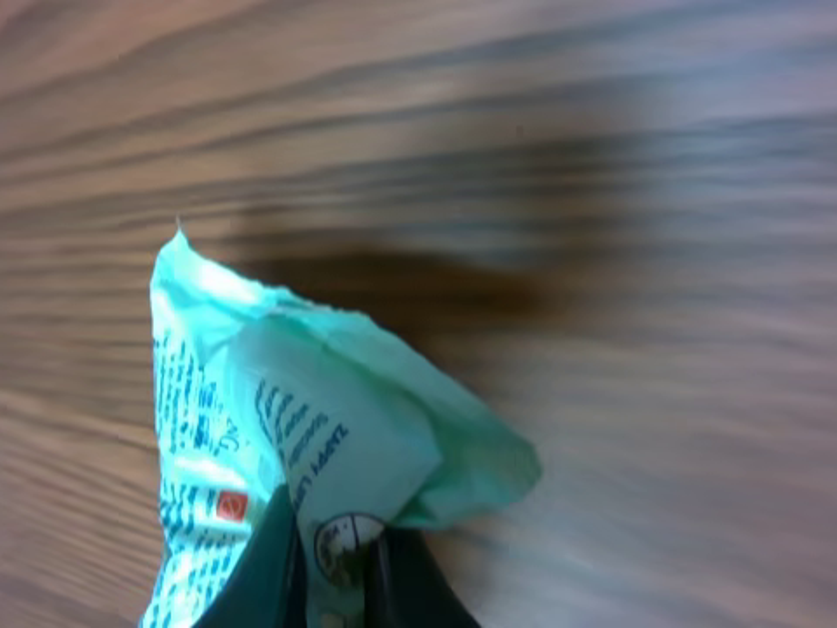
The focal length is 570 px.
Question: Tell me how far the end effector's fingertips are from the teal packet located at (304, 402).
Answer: Around 22 millimetres to the teal packet located at (304, 402).

